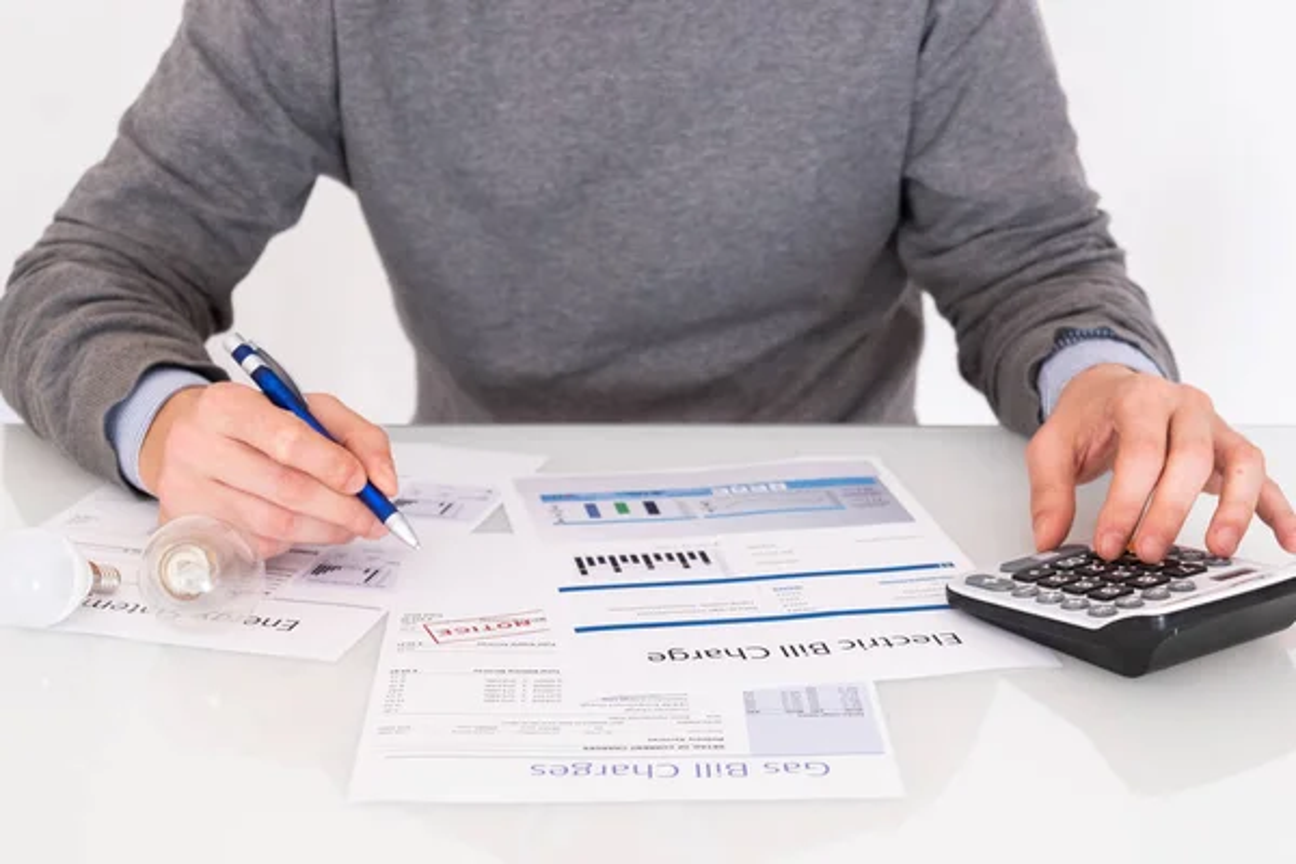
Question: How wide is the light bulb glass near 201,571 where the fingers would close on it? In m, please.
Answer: 0.050 m

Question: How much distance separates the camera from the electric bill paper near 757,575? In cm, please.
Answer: 95.4 cm

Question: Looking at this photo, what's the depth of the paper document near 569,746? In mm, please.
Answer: 819 mm

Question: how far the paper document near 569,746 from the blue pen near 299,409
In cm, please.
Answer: 22.9 cm

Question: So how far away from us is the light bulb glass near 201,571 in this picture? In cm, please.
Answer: 91.4 cm

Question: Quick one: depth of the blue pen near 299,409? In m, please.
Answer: 0.970 m

